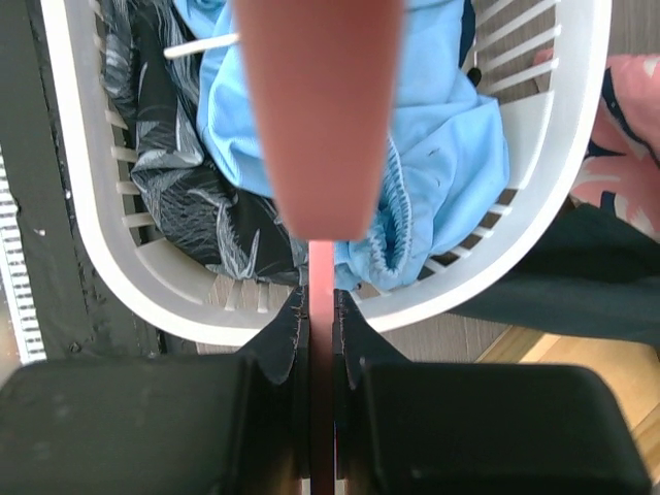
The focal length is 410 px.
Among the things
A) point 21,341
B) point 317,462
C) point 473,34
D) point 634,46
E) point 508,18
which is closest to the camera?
point 317,462

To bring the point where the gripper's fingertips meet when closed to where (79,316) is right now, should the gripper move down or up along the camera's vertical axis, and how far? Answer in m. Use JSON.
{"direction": "down", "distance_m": 0.048}

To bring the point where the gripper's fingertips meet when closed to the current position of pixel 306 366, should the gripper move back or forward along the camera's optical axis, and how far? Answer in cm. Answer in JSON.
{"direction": "back", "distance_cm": 6.4}

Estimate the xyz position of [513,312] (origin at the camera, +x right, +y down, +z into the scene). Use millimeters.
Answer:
(174, 63, 386)

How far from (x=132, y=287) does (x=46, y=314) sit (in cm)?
21.8

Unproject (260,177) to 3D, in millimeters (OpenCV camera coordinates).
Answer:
(-48, -46, 271)

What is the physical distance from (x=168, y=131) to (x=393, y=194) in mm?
146

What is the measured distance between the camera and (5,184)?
1.178ft

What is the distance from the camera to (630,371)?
0.469 metres

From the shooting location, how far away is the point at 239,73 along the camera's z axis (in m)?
0.264

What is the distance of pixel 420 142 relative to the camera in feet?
0.952

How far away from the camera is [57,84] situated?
8.39 inches

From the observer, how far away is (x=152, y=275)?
0.256m

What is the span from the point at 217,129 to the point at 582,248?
1.166 feet

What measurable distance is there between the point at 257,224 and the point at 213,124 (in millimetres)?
72

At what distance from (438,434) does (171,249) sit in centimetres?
29.5

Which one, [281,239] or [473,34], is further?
[473,34]

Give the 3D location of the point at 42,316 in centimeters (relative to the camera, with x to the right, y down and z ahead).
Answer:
(-27.4, 6.5, 37.9)

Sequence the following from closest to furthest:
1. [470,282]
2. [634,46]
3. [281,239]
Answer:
[470,282]
[281,239]
[634,46]

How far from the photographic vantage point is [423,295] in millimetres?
269

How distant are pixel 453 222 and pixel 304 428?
0.228 meters

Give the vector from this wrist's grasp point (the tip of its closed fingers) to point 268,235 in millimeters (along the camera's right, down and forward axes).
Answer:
(-42, -26, 137)

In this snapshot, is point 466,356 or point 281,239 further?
point 466,356

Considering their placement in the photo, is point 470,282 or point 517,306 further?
point 517,306

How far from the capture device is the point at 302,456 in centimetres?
8.8

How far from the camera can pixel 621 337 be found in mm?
375

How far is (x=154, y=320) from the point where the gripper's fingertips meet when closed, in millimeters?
136
